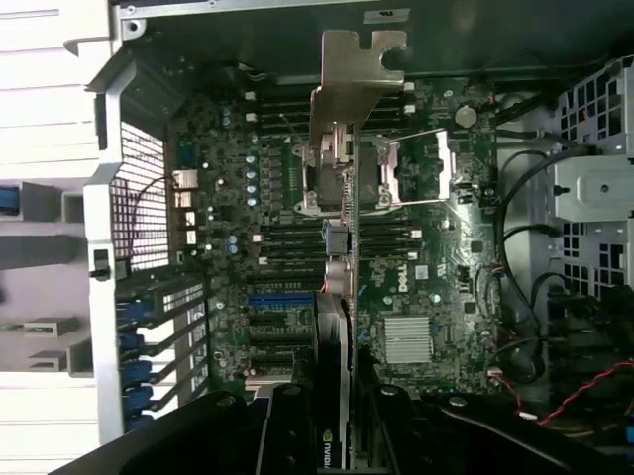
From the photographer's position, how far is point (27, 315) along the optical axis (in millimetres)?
418

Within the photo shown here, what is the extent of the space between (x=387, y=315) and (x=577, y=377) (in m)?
0.160

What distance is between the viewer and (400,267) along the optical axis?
0.375m

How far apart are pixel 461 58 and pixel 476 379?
29.5 cm

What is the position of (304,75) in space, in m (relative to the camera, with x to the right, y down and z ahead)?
(-0.011, -0.157, 0.367)

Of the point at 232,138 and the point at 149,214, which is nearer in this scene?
the point at 149,214

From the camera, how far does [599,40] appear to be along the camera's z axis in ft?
0.997

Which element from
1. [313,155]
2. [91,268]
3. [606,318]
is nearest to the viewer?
[91,268]

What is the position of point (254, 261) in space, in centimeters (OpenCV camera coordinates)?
(-6.1, 1.9, 38.4)

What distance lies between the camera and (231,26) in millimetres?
252

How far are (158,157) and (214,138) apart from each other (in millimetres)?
65

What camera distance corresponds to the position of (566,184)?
28.5cm

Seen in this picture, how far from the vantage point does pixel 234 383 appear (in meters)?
0.389

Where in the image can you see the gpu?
[356,89]

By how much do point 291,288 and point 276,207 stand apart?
0.080m

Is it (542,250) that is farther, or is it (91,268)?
(542,250)

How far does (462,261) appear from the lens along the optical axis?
37.1cm

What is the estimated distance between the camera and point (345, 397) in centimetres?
12.8

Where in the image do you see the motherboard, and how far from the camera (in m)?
(436,287), 0.374 m
